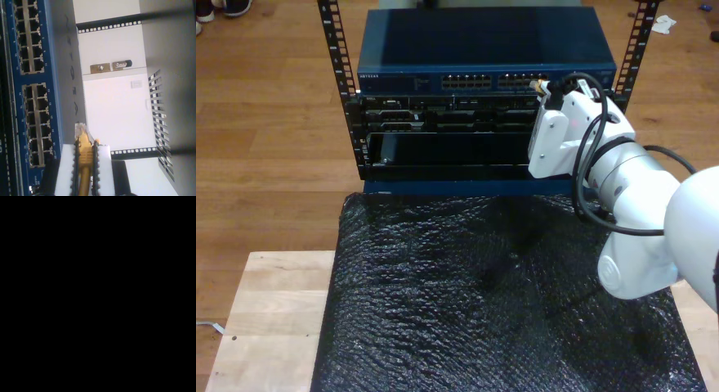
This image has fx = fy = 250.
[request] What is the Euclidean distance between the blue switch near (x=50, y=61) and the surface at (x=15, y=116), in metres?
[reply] 0.069 m
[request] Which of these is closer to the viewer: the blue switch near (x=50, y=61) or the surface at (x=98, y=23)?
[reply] the blue switch near (x=50, y=61)
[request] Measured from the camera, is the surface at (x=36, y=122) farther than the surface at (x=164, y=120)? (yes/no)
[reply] no
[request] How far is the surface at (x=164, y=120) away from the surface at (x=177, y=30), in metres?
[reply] 0.218 m
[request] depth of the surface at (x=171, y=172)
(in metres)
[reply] 0.499 m
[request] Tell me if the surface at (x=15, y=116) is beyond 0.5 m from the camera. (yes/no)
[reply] no
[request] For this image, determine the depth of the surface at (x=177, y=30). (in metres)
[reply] 0.338 m
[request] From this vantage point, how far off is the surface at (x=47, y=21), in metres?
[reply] 0.262 m
